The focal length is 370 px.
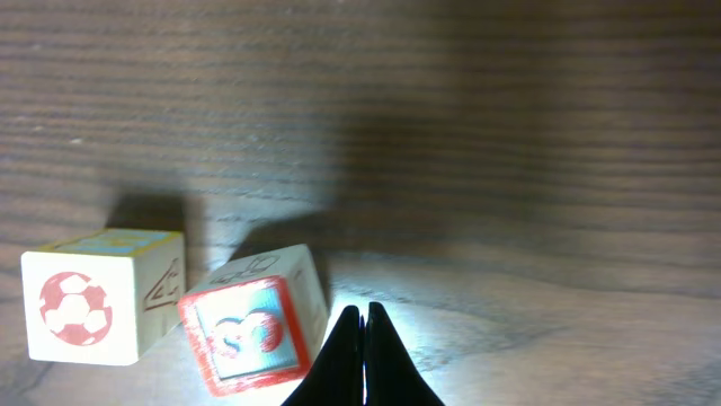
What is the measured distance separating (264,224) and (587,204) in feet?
0.34

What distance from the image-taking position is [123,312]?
0.317 ft

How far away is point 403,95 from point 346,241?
0.05 metres

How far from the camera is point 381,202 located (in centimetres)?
11.9

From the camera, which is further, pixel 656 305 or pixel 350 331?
pixel 656 305

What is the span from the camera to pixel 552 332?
122mm

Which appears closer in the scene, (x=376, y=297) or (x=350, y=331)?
(x=350, y=331)

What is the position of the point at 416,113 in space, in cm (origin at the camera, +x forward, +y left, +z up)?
(11.4, -1.8, 2.8)

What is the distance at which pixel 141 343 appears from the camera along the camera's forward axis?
101 mm

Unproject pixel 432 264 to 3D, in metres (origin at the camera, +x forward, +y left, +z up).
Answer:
(0.121, -0.025, -0.021)

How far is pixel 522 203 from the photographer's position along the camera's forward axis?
11.7 centimetres

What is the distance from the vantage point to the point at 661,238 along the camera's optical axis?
0.379 ft

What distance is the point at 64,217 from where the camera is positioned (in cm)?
12.5

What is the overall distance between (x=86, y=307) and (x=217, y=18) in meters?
0.09

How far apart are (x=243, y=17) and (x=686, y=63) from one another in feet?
0.44

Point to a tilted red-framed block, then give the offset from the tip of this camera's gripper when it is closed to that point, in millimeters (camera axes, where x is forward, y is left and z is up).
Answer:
(251, 333), offset (1, 27, 0)

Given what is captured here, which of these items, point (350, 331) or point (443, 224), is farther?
point (443, 224)

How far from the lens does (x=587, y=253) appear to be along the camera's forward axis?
0.12 meters
